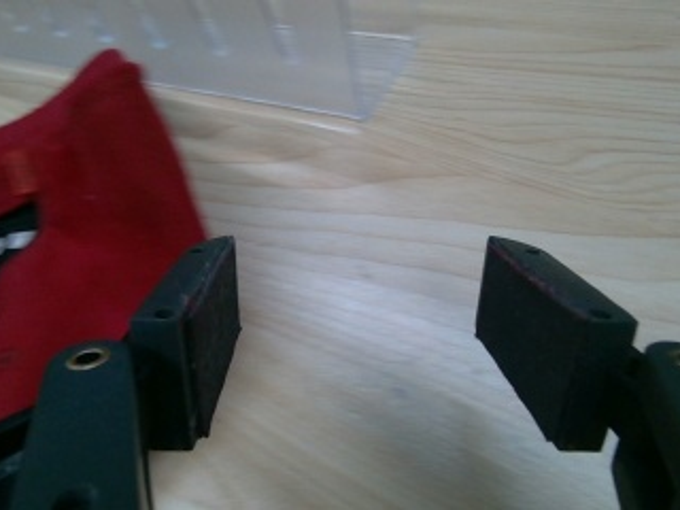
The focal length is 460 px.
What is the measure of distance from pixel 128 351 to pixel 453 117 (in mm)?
167

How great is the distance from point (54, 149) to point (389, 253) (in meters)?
0.162

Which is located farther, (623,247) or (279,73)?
(279,73)

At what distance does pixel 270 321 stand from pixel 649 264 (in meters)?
0.119

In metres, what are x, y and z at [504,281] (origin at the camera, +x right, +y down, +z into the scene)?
(0.033, 0.005, 0.094)

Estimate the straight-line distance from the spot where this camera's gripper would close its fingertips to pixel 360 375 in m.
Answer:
0.043

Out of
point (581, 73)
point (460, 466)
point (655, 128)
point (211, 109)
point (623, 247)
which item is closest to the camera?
point (460, 466)

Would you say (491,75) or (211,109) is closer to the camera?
(491,75)

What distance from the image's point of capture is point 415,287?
0.152 metres

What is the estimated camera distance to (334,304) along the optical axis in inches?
6.02

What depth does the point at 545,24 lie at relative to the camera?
221 mm

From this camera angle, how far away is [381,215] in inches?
6.73

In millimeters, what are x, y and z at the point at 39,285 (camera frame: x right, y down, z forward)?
(-113, 12, 166)

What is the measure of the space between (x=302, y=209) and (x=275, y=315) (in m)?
0.046

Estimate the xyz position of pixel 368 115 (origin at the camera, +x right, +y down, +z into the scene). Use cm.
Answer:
(1.3, -6.2, 20.4)

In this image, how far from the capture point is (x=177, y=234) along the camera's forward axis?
17.5 centimetres

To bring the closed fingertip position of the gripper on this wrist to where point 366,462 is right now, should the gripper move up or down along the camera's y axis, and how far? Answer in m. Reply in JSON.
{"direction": "down", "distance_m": 0.053}

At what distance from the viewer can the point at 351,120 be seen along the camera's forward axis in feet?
0.670

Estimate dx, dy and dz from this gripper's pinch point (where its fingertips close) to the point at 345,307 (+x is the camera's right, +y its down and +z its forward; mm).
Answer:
(-2, 14, 41)

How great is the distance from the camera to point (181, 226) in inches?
6.95

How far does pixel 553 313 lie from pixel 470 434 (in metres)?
0.060

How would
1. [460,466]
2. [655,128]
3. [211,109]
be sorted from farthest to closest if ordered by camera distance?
[211,109], [655,128], [460,466]

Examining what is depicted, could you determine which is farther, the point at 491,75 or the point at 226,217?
the point at 491,75

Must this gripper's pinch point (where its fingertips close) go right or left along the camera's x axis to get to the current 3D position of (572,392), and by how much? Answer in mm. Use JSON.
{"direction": "right", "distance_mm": 33}

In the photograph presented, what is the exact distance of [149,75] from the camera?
0.242 metres

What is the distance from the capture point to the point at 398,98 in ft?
0.679

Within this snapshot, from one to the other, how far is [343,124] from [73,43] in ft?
0.557
